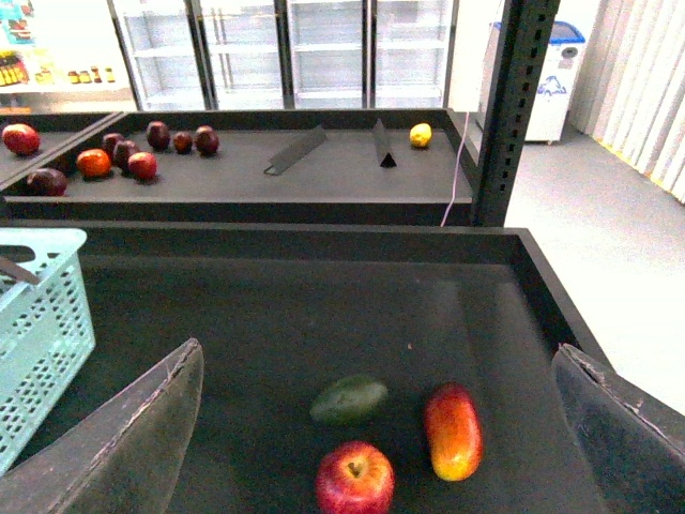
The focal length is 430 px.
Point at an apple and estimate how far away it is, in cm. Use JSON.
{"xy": [353, 478], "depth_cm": 41.3}
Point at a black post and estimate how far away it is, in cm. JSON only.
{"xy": [514, 107], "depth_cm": 68.2}
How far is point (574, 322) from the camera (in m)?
0.593
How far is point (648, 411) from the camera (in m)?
0.074
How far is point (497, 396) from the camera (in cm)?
56.5
